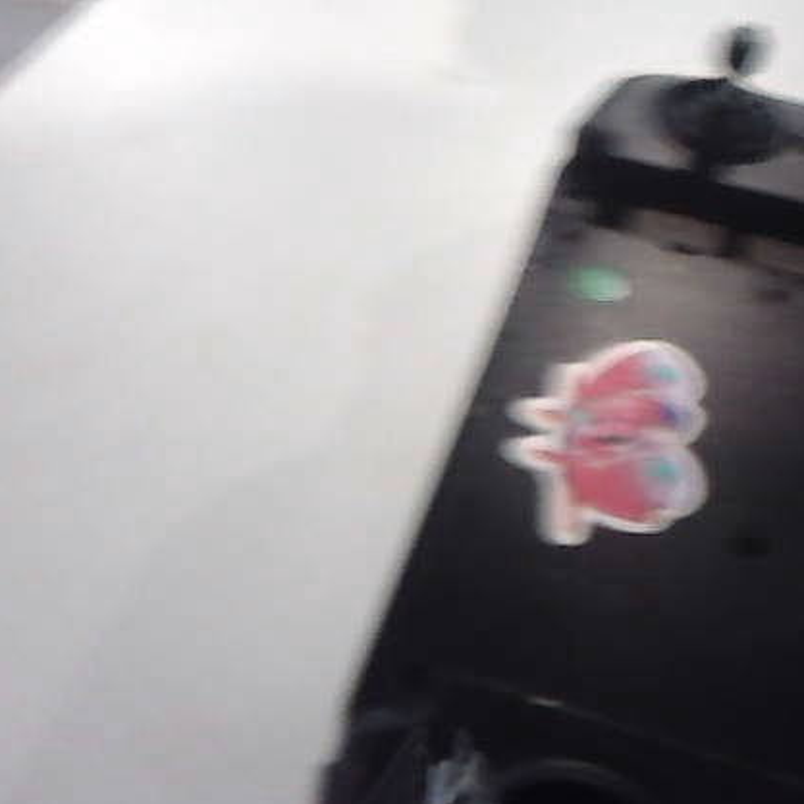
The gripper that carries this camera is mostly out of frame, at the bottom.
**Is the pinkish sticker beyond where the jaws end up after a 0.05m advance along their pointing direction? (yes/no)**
Yes.

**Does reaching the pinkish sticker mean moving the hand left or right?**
Right.

